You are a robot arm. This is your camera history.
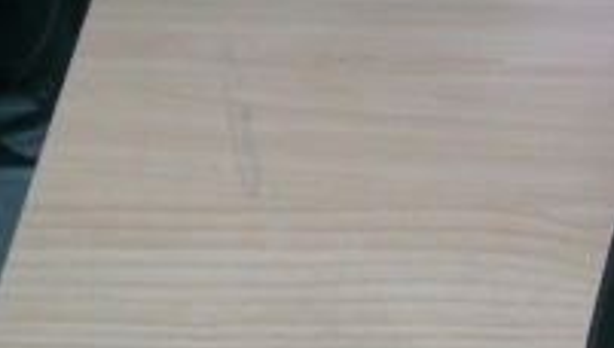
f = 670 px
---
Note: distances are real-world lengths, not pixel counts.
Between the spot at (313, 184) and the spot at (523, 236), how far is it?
0.076 m
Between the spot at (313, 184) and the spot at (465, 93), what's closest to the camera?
The spot at (313, 184)
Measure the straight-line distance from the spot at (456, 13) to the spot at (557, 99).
0.130 m
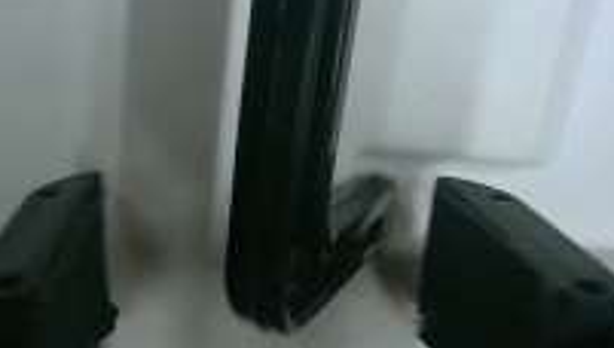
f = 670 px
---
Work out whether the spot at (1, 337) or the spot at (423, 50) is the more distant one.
The spot at (423, 50)
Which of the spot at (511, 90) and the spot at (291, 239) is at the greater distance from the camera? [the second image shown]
The spot at (511, 90)
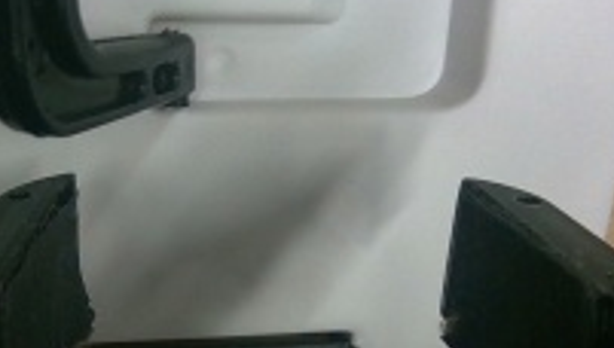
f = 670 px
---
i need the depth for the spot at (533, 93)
0.130 m
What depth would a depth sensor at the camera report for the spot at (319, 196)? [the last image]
0.125 m
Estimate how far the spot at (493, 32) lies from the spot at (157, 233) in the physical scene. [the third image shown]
0.070 m
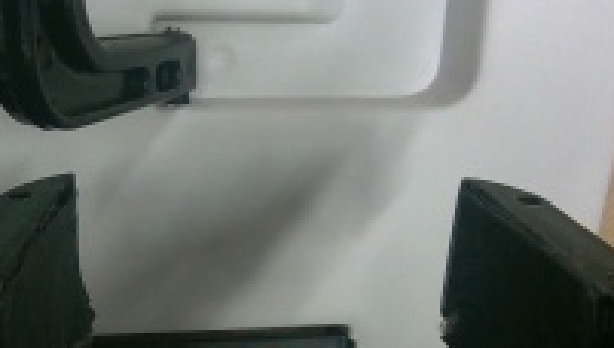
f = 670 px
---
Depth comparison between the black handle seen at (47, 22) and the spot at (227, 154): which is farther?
The spot at (227, 154)
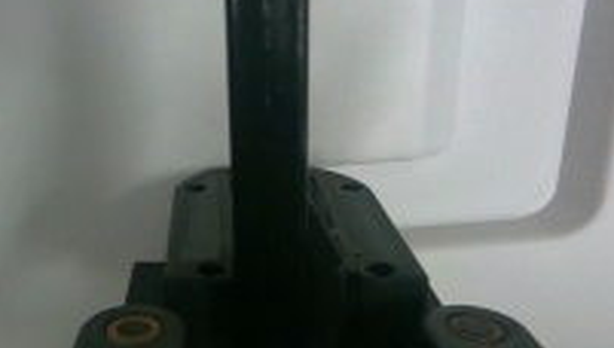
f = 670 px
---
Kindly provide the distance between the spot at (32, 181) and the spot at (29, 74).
0.021 m
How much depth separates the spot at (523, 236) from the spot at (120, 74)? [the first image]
0.080 m
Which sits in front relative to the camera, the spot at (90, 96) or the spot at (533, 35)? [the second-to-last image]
The spot at (90, 96)
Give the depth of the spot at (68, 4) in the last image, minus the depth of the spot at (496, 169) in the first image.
-0.170 m
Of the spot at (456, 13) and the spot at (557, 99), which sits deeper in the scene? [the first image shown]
The spot at (456, 13)
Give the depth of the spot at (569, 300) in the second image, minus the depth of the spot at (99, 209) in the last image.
-0.054 m
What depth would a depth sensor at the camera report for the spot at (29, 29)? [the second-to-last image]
0.068 m
